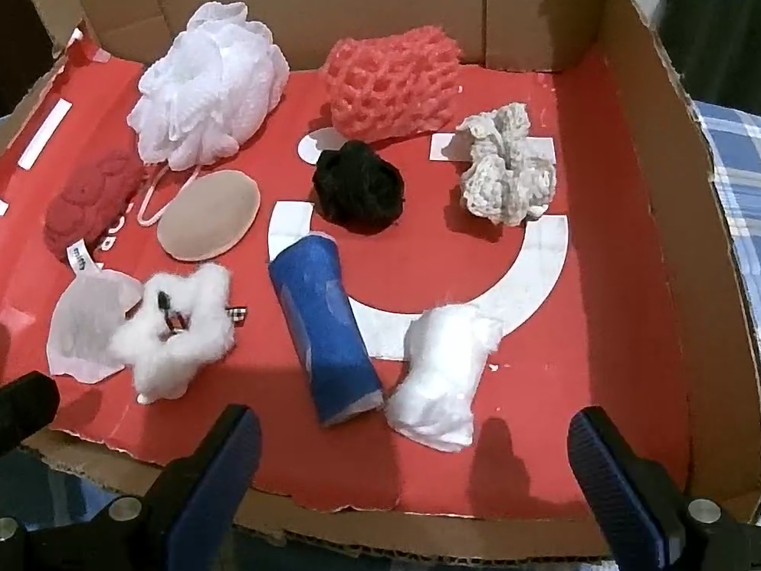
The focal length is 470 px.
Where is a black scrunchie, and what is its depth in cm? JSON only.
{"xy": [359, 185], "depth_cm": 18.8}
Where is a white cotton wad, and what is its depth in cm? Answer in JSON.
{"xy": [443, 377], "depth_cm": 15.4}
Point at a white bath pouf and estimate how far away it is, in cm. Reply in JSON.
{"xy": [213, 93], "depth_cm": 20.0}
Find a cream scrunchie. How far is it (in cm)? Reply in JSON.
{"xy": [504, 174], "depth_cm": 18.3}
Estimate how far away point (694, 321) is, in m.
0.13
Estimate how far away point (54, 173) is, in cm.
22.9
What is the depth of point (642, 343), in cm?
15.6
